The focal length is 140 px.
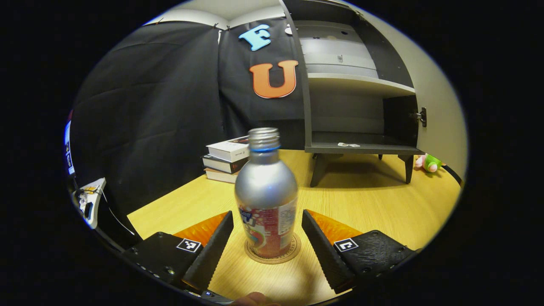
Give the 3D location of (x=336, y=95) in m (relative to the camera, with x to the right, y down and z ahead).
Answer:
(0.258, -0.263, 0.446)

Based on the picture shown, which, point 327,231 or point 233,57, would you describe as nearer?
point 327,231

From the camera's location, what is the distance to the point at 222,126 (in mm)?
846

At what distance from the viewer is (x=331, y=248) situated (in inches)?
2.62

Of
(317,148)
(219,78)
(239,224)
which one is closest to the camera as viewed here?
(239,224)

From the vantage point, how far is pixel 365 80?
220 millimetres

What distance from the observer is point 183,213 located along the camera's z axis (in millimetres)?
248

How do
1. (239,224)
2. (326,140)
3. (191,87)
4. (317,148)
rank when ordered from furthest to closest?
(191,87) → (326,140) → (317,148) → (239,224)

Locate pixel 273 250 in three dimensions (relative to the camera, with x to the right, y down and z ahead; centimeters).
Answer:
(0.3, 14.1, 13.4)

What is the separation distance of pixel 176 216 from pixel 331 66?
2.672 ft

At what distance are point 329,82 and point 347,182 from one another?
13.10 inches

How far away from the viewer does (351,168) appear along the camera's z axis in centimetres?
45.1

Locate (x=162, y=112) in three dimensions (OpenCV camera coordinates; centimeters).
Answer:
(-59.8, -26.2, 53.4)

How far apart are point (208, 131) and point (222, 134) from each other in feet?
0.328

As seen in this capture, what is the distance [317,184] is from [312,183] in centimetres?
2.0

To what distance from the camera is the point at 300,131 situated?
0.727 metres

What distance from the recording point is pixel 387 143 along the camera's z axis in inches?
12.48

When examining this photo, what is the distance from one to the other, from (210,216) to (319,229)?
25.0 centimetres

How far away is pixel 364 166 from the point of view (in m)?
0.447

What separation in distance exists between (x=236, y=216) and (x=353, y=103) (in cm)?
58.9

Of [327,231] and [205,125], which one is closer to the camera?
[327,231]

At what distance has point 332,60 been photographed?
0.427 meters

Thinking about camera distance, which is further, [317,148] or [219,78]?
[219,78]
